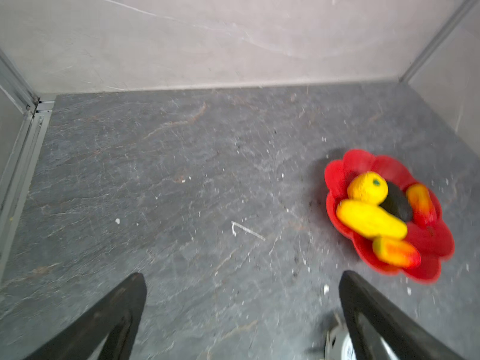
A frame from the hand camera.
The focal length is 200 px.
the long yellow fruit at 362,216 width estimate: 0.06 m
